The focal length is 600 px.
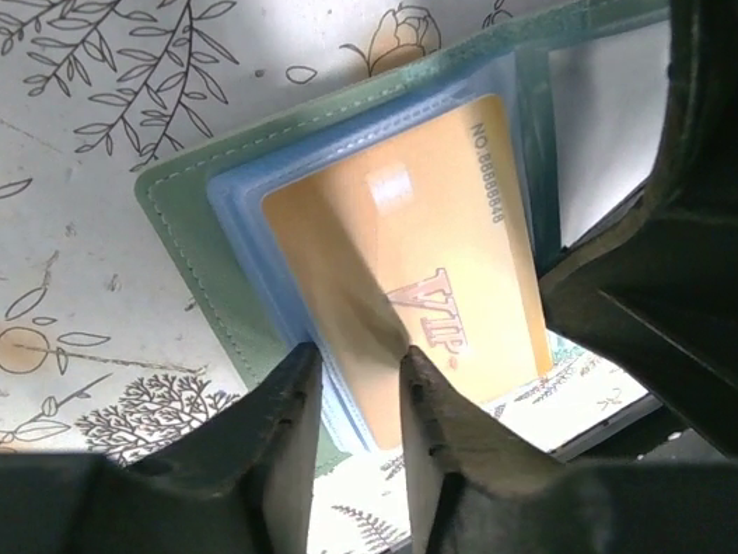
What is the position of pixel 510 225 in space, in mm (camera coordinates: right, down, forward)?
(33, -12, 142)

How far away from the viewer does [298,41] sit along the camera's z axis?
0.390ft

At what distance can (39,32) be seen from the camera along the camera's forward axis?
10.5 centimetres

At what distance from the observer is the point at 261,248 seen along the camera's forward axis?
12.7 cm

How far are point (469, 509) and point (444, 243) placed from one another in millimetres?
90

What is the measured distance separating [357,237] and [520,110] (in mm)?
46

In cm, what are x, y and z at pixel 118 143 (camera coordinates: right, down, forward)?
(-4.9, -2.6, 11.8)

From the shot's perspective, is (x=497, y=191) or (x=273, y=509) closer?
(x=273, y=509)

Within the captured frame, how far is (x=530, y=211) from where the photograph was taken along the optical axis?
0.148 metres

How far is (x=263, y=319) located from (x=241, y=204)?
0.120ft

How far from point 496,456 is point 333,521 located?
0.136 meters

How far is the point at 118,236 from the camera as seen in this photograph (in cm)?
12.7

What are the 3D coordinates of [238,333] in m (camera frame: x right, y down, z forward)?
(-0.032, 0.014, 0.148)

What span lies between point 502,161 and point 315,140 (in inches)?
1.65

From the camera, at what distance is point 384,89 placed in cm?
12.7

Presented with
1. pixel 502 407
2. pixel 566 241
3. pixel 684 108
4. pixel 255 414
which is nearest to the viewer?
pixel 684 108

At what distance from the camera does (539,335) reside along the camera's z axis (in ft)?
0.531

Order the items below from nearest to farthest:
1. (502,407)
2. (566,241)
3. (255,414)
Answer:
(255,414)
(566,241)
(502,407)

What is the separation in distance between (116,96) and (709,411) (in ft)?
0.436

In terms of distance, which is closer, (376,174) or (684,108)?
(684,108)

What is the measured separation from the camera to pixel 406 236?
0.136 m

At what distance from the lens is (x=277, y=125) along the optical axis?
0.125m

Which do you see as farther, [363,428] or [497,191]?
[363,428]
